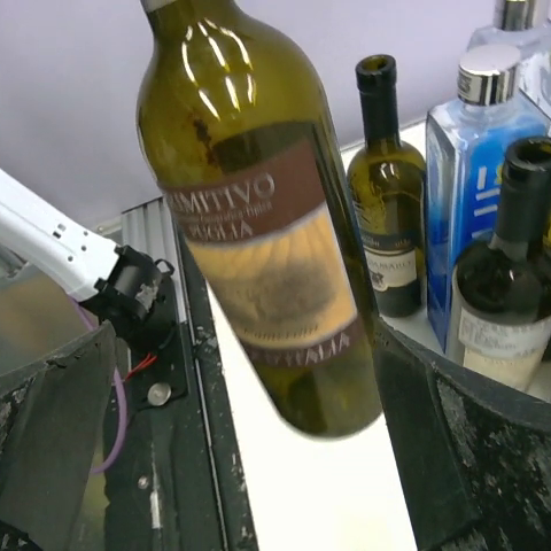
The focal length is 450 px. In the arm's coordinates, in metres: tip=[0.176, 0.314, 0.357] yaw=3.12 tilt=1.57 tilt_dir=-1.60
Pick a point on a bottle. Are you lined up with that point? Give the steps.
Bottle: at (239, 144)
Where the gripper would land if lowered straight down: (353, 538)
Gap right in the image ≈ 0.010 m (measured parallel to the ground, though from here the point appears left of the landing spot)
Gap up in the image ≈ 0.051 m
Image right, in the arm's axes = (cos(yaw), sin(yaw)) = (cos(3.12), sin(3.12)) = (-1.000, 0.022)
Image up, in the arm's axes = (-sin(yaw), cos(yaw)) = (-0.022, -1.000)
Move = gap right × image right + gap up × image up = 0.010 × (-1.000, 0.022) + 0.051 × (-0.022, -1.000) = (-0.011, -0.051) m
Goal = tip + move = (0.176, 0.314) + (-0.011, -0.051) = (0.165, 0.263) m
Distance to move = √((-0.011)² + (-0.051)²) = 0.052 m
Lined up (within 0.02 m)? 0.052 ≥ 0.02, so no
